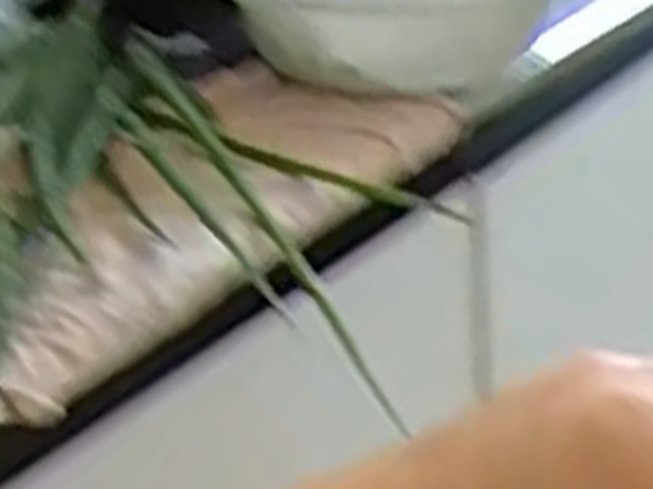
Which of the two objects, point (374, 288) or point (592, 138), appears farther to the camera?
point (592, 138)

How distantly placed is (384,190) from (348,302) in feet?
0.249

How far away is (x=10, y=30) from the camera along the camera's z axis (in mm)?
863

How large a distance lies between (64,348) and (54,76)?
0.649 feet

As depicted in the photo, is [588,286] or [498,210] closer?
[498,210]

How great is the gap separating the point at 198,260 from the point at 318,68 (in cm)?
19.2

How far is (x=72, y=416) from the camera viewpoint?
0.623 m

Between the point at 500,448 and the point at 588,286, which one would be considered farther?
the point at 588,286

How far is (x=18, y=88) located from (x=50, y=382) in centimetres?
20.7

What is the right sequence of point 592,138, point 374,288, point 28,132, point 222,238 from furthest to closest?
point 592,138 > point 374,288 > point 28,132 > point 222,238

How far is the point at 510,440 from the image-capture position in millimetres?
230

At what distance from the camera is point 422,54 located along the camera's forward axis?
834 millimetres

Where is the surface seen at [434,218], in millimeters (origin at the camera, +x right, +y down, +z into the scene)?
(63, -15, 874)

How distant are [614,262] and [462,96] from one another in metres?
0.294

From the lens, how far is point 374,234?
2.755 feet

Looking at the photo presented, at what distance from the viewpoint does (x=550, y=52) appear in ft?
2.963

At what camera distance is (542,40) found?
0.900 metres

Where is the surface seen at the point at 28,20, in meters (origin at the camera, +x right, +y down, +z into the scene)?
(-0.171, -0.129, 0.879)

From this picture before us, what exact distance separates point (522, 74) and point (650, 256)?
0.311m

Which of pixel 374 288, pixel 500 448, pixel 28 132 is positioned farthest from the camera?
pixel 374 288

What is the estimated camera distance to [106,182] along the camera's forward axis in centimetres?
73.0

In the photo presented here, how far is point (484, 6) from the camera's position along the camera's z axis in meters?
0.833

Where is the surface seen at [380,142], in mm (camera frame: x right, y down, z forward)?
(28, -53, 772)
